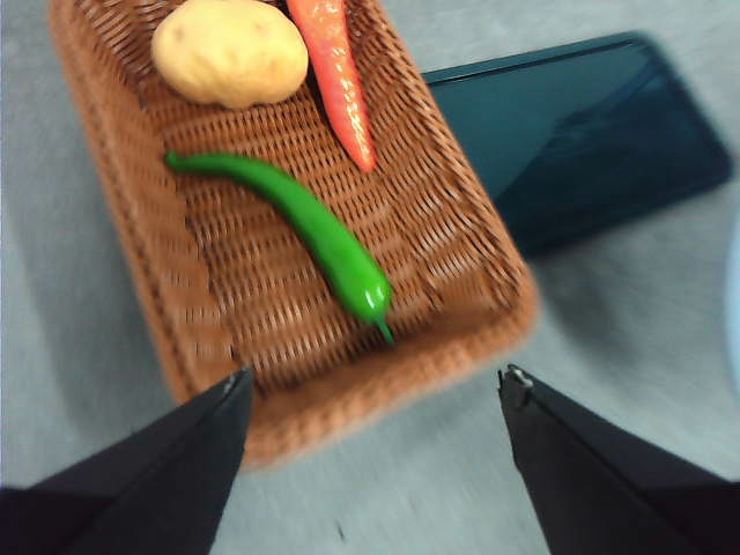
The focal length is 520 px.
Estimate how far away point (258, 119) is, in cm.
35.3
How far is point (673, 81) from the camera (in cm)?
46.3
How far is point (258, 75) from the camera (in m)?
0.32
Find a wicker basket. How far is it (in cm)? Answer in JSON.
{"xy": [235, 295], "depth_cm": 30.5}
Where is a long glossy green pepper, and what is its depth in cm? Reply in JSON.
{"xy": [361, 286], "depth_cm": 29.2}
